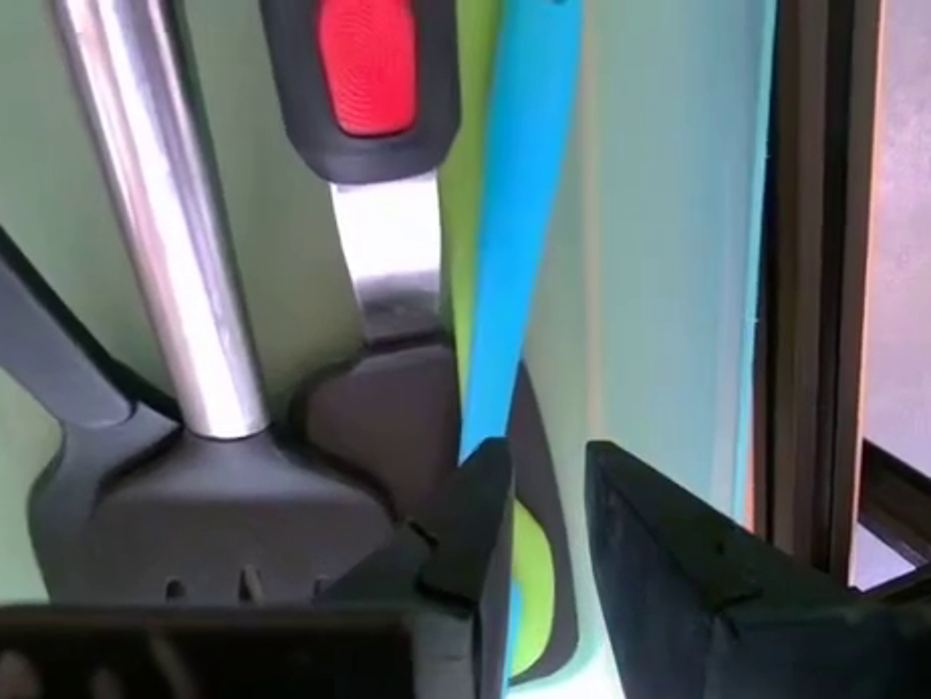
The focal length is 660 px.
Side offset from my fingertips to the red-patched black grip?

About 2.7cm to the left.

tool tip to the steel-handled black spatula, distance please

approx 9.6cm

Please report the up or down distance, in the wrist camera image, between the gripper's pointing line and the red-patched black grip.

Around 6.1cm up, I think.

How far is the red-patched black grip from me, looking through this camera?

The camera is 8.7cm from the red-patched black grip.

